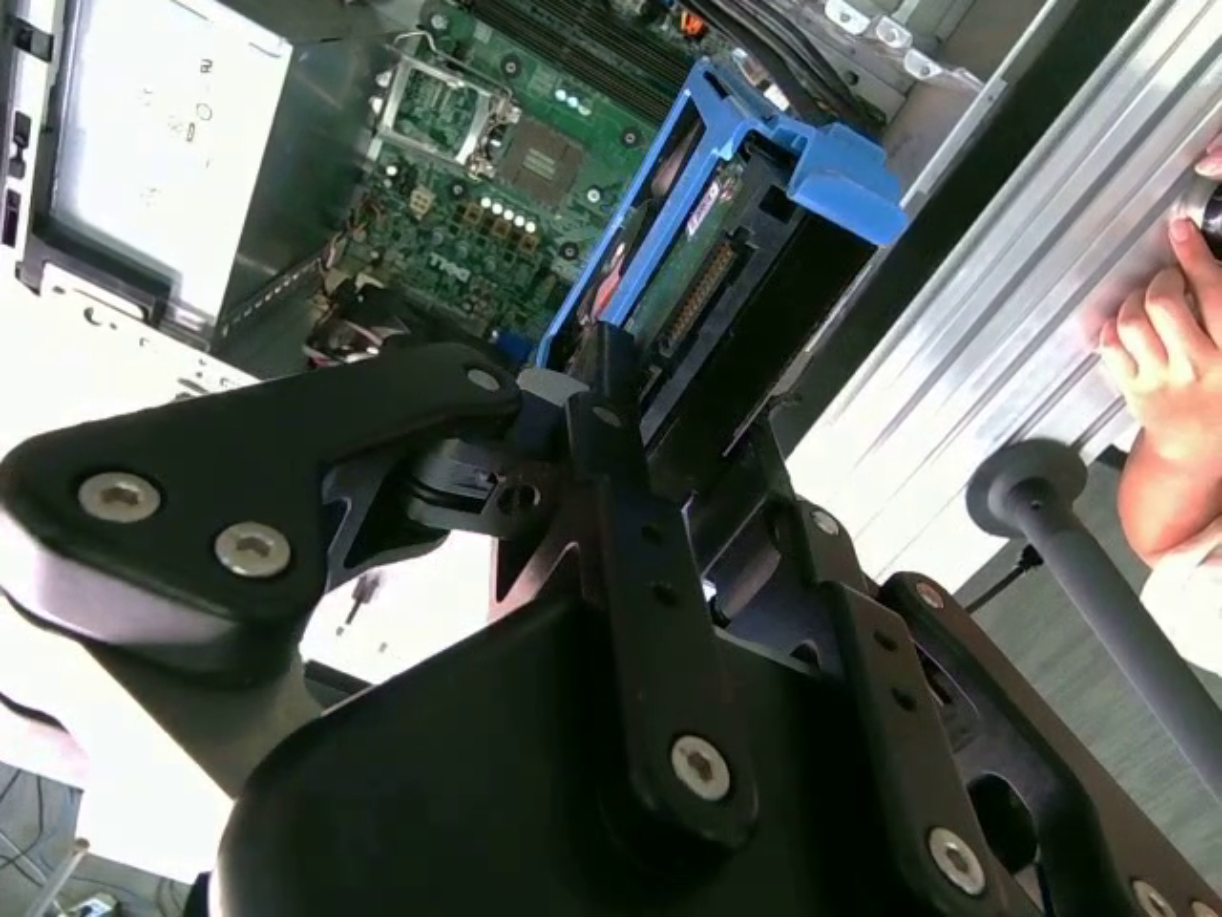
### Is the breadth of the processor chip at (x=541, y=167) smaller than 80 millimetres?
yes

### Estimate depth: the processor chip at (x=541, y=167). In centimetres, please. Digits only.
43

